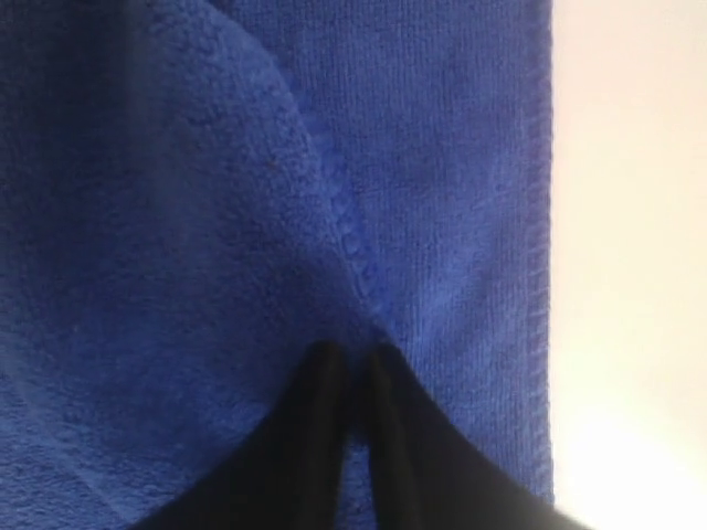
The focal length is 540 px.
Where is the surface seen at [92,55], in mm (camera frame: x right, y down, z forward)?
(-48, -34, 101)

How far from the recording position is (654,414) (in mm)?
136

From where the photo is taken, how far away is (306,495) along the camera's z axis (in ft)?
0.215

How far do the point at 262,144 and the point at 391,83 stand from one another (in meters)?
0.029

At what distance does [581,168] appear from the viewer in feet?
0.413

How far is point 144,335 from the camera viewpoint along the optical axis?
110 mm

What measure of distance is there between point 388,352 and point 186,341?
0.041 meters

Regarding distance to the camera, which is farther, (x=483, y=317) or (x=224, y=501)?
(x=483, y=317)

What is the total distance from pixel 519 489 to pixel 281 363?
59mm

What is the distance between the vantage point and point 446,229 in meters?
0.118

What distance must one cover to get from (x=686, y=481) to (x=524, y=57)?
0.114m

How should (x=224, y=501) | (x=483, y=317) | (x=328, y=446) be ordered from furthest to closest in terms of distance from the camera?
(x=483, y=317) → (x=328, y=446) → (x=224, y=501)

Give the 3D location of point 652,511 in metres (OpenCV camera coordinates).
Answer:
(0.077, 0.069, 0.140)

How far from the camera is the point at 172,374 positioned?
112mm

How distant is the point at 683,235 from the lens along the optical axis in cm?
13.0

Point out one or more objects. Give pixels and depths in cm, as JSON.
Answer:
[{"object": "towel", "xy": [166, 222], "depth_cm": 10.8}]

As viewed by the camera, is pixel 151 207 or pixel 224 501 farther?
pixel 151 207

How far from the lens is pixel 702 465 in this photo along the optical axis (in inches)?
5.50
